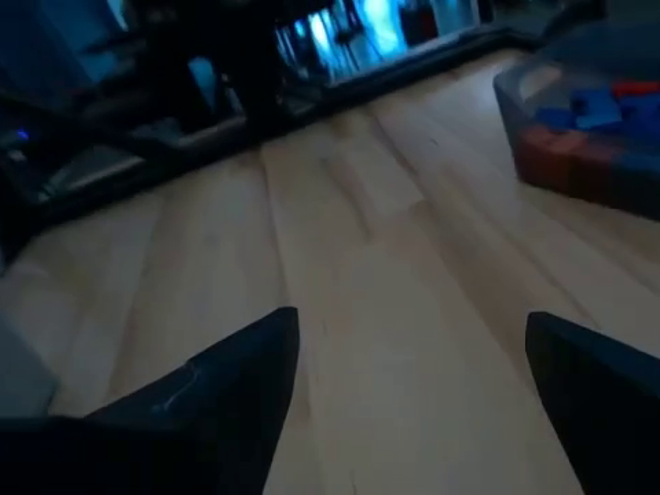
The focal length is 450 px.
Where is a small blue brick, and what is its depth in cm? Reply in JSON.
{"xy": [556, 117], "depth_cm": 34.1}
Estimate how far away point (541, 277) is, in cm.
27.7
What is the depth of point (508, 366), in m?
0.23
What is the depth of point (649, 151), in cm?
28.0
